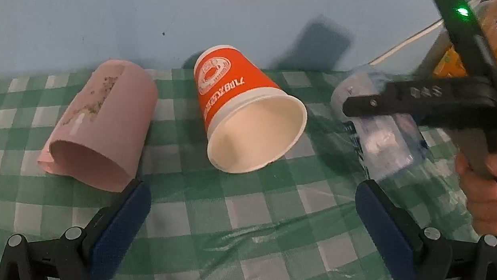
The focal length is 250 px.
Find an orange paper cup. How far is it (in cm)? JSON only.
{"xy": [254, 121], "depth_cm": 24.3}
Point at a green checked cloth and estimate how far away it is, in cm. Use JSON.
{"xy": [265, 262], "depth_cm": 17.0}
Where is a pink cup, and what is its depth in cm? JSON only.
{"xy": [96, 141], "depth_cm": 13.5}
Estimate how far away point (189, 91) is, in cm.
27.6
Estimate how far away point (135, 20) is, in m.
0.24
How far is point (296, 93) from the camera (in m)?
0.31
